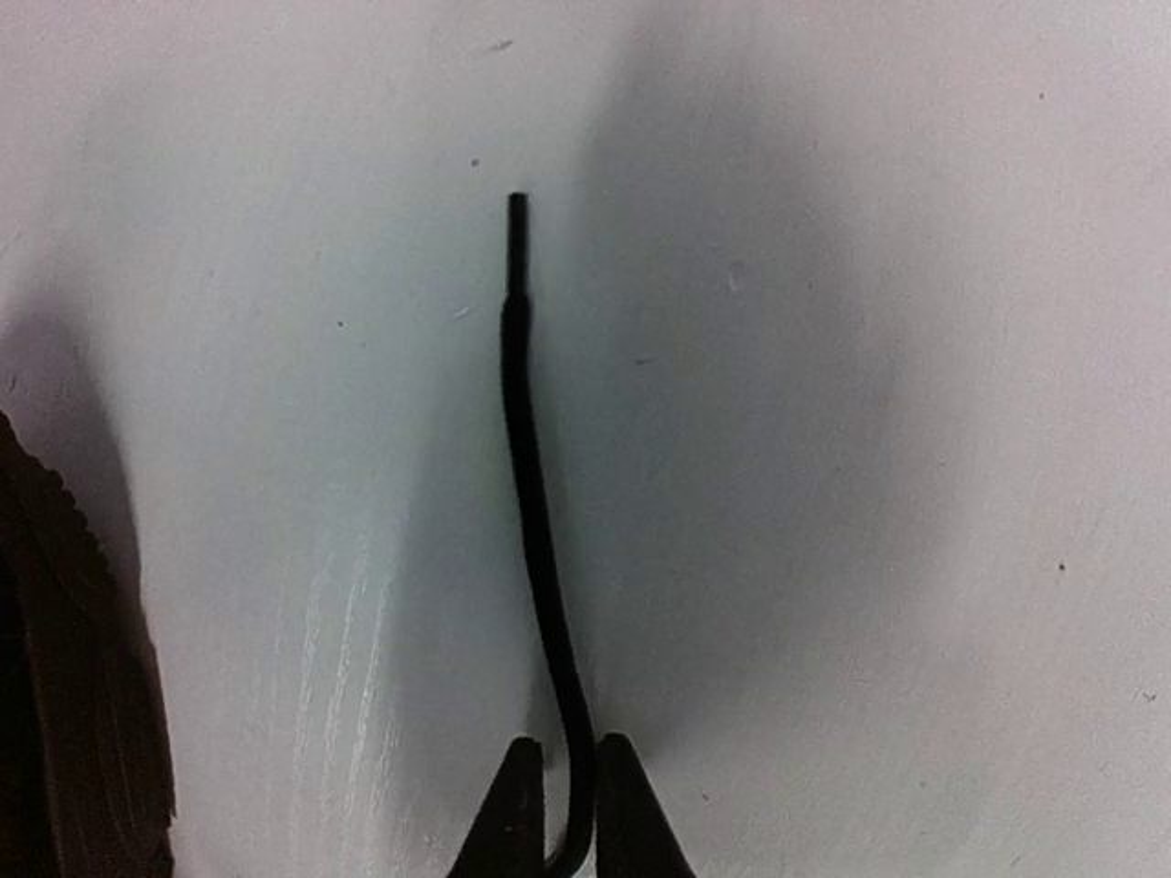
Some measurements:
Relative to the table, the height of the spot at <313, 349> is 0.0 centimetres.
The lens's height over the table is 9.6 centimetres.
